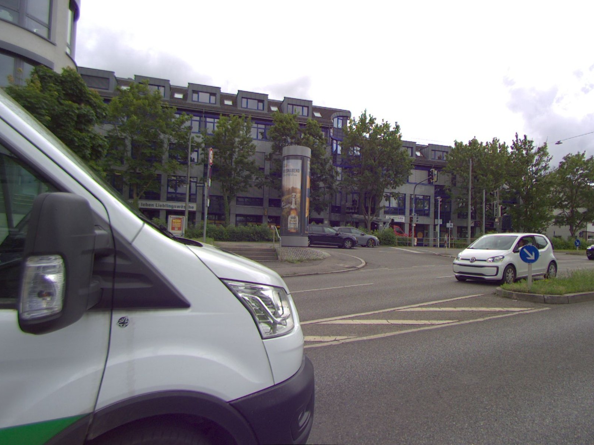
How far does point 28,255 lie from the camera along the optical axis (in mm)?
1677

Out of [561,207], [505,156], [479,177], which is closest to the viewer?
[479,177]

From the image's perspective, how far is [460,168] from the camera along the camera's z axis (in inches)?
1803

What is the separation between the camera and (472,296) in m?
7.78

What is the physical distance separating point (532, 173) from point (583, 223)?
2063 cm

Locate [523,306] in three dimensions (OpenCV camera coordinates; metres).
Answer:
(4.25, 1.52, 6.75)

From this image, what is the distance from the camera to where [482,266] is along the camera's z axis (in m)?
10.8

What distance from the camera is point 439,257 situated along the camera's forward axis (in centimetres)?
1897

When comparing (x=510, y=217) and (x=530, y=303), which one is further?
(x=510, y=217)

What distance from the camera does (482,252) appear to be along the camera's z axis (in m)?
11.0

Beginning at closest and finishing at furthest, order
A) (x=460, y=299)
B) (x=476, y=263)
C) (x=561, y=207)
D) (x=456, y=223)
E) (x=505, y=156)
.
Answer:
1. (x=460, y=299)
2. (x=476, y=263)
3. (x=505, y=156)
4. (x=456, y=223)
5. (x=561, y=207)

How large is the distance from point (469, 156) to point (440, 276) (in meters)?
39.7

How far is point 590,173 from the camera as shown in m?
50.3

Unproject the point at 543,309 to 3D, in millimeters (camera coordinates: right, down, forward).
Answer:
(4532, 1533, 6617)

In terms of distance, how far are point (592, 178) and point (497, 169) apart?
16.3 m

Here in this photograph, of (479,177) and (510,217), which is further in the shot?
(510,217)

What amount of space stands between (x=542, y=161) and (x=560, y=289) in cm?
4749

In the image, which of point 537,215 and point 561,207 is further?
point 561,207

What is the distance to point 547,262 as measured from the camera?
11.3m

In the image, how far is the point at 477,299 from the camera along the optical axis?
7.46 meters

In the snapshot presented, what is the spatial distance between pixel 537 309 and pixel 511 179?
46.0 m

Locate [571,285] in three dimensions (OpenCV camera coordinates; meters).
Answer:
(6.14, 1.36, 8.04)

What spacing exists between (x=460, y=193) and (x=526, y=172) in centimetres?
850
